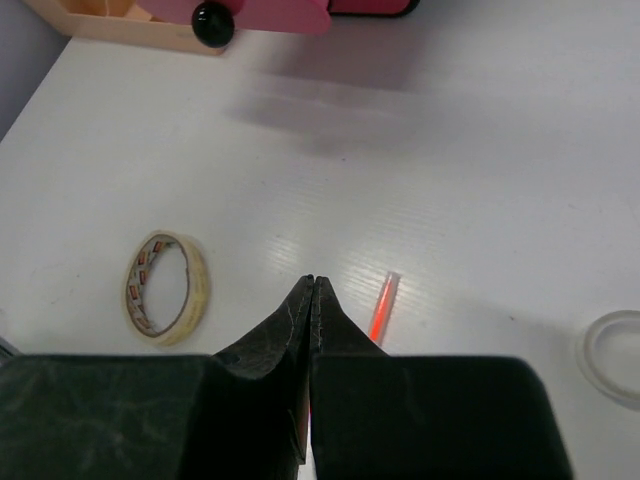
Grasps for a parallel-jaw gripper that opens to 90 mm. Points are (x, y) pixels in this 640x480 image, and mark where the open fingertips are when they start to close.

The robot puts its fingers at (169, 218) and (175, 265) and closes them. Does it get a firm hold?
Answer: Yes

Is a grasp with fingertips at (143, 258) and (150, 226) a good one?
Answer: No

